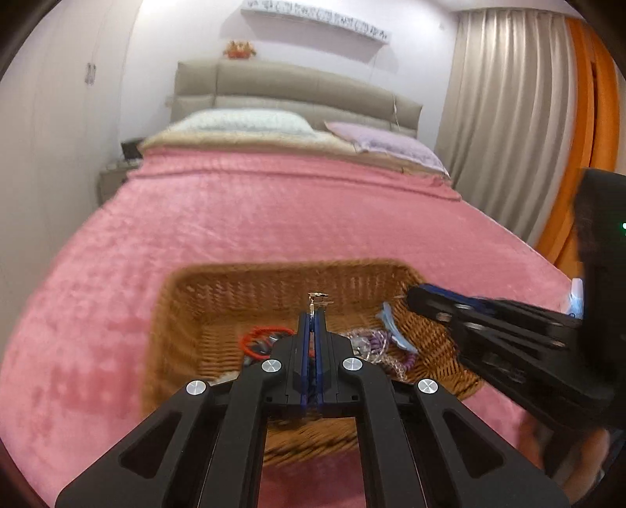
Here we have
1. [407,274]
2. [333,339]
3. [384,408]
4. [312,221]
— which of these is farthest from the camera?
[312,221]

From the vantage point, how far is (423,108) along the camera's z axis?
1.78 m

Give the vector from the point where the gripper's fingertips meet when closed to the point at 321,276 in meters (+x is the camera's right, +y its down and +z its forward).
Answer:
(0.009, -0.014, 0.139)

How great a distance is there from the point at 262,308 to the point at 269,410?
196 millimetres

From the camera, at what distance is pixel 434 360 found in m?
0.23

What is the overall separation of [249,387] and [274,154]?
1.05 meters

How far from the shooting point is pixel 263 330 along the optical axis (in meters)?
0.19

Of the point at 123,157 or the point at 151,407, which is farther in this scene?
the point at 123,157

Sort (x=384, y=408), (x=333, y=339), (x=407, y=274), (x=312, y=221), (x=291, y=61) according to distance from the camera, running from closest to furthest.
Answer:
(x=384, y=408) < (x=333, y=339) < (x=407, y=274) < (x=312, y=221) < (x=291, y=61)

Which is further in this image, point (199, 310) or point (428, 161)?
point (428, 161)

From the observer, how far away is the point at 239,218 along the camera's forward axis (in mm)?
484

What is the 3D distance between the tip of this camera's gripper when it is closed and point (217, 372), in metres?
0.13

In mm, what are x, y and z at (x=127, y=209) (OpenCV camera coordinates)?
(-440, -117, 439)

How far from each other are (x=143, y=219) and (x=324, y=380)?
50.7 cm

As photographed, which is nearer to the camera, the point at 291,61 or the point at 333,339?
the point at 333,339

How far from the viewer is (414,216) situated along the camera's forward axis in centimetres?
71.2

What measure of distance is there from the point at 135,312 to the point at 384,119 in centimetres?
194.5

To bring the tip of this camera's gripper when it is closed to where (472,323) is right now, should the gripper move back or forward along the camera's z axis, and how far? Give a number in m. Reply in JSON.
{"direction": "back", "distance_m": 0.037}

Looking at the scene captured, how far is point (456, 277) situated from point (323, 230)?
293 millimetres

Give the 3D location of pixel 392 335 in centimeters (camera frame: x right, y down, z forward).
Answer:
(8.6, 8.4, 24.4)

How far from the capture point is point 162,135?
78.9cm

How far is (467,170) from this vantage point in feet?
5.70

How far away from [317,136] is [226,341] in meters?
1.10

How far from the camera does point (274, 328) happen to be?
0.20 metres

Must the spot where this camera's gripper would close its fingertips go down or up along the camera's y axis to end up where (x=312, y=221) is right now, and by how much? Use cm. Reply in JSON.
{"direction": "up", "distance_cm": 11.6}

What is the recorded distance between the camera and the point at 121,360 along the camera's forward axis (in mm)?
171

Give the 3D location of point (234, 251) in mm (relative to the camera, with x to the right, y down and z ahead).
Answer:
(-126, -11, 373)
